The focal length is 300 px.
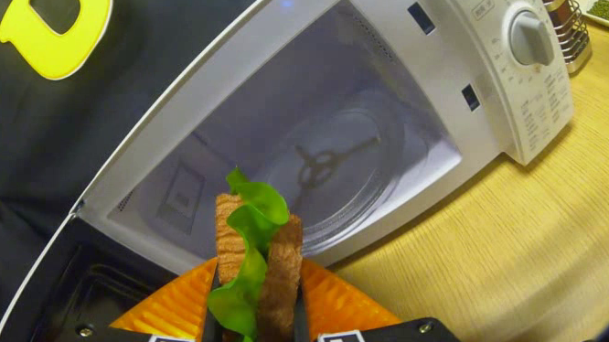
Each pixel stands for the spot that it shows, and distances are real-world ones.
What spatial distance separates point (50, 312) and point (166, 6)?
1.710 ft

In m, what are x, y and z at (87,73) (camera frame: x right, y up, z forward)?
(-0.423, 0.210, 0.427)

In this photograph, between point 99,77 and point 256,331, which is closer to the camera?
point 256,331

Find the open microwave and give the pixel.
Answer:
[397, 76]

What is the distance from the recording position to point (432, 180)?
242 mm

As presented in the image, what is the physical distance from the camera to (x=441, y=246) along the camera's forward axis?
0.769 ft

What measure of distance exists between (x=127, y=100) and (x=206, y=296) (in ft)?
1.71

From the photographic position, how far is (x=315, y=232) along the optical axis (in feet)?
0.93

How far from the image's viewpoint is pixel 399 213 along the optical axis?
261 millimetres

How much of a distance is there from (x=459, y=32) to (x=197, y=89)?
167 millimetres

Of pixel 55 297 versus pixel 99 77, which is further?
pixel 99 77

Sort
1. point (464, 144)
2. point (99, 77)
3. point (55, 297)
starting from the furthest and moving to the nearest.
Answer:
point (99, 77) > point (464, 144) > point (55, 297)

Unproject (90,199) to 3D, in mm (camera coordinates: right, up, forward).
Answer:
(-169, -32, 188)

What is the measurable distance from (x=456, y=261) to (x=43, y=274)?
0.31m

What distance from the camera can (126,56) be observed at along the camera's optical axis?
0.42 m

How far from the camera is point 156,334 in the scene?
0.239 feet

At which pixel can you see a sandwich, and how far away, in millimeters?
[258, 259], 110 millimeters

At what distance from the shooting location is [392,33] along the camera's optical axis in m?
0.15

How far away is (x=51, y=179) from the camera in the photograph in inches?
20.18
